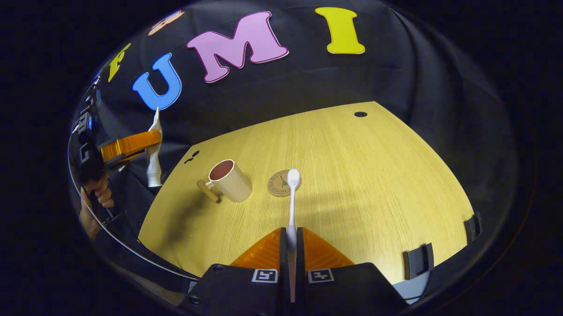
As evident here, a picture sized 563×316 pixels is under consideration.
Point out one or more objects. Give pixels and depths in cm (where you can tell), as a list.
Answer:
- tube [152, 166]
- beige cup [229, 181]: 34.0 cm
- round brown coaster [278, 185]: 39.6 cm

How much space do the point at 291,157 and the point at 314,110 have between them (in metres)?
0.356

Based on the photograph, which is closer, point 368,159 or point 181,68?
point 368,159

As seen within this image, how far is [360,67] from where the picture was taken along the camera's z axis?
1.578 ft

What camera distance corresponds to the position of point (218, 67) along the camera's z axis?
0.473 metres

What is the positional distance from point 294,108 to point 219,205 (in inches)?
21.94

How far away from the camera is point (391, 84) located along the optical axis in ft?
1.541

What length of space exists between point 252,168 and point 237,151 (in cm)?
16.7

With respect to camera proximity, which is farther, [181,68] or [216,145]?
[216,145]

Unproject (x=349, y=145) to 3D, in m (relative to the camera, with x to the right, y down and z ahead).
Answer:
(0.205, -0.045, 0.425)

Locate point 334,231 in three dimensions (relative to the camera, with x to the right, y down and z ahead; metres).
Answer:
(0.101, 0.159, 0.243)

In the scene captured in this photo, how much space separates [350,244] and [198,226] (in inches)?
16.06

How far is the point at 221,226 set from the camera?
33.8 centimetres

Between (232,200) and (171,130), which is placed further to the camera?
(171,130)

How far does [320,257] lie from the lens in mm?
83

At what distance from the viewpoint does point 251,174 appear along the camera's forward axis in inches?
18.58

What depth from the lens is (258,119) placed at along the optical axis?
0.718 meters

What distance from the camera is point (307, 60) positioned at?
480 millimetres
